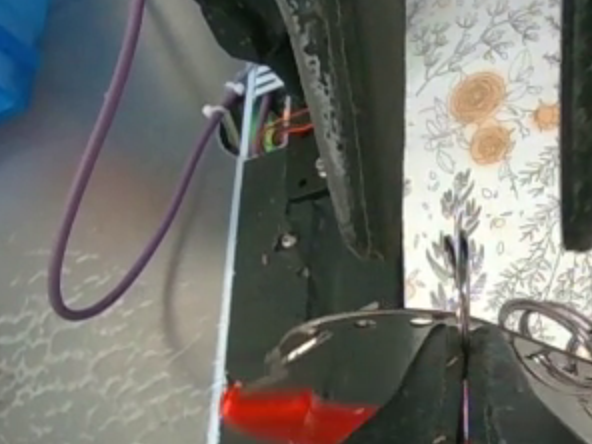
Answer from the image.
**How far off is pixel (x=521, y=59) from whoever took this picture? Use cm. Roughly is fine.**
54 cm.

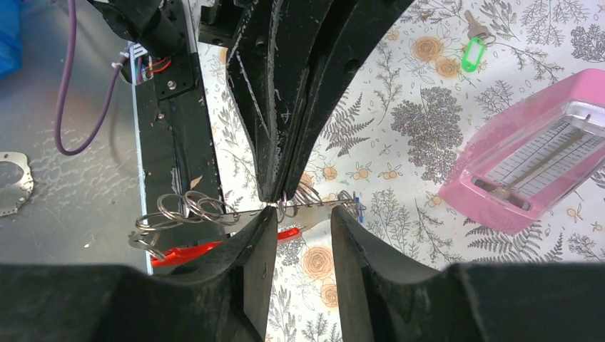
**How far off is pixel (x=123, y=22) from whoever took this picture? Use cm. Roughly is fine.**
42 cm.

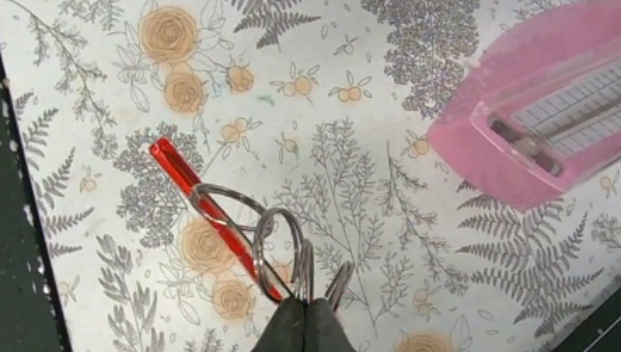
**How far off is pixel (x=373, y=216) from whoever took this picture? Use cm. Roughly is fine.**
43 cm.

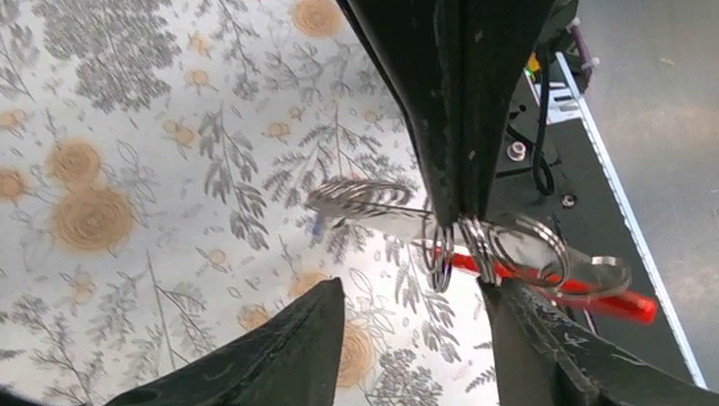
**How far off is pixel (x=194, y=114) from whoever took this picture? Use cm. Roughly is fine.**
40 cm.

